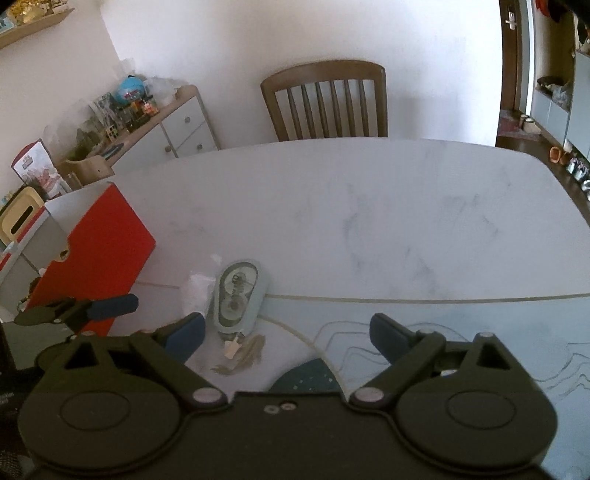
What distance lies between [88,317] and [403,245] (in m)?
0.294

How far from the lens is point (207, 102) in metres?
1.035

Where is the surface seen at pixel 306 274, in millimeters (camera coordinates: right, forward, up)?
(15, 255, -21)

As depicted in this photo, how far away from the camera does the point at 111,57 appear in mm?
813

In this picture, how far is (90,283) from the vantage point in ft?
0.783

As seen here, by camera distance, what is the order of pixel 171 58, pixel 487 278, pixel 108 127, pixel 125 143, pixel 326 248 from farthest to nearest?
pixel 171 58
pixel 108 127
pixel 125 143
pixel 326 248
pixel 487 278

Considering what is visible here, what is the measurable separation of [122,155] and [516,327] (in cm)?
91.5

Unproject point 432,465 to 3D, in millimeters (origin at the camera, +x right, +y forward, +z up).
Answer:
(26, 33, -38)

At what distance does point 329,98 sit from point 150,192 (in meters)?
0.756

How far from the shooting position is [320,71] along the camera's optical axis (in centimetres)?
80.7

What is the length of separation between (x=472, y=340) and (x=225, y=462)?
0.206 m

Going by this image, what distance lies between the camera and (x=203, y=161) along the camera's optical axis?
1.567 ft

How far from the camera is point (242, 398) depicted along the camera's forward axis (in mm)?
57

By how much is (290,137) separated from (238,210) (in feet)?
2.605

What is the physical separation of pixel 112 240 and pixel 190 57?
1018 mm

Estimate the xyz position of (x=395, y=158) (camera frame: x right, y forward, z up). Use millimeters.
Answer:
(146, 345, 130)

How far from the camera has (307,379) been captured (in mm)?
188

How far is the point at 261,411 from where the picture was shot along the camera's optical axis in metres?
0.053

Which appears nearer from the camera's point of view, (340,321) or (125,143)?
(340,321)

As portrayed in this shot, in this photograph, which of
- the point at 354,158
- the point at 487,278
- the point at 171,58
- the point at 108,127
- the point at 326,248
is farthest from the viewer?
the point at 171,58

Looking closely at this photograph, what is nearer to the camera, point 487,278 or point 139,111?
point 487,278

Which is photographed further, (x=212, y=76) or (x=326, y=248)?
(x=212, y=76)

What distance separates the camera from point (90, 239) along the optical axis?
0.240 metres
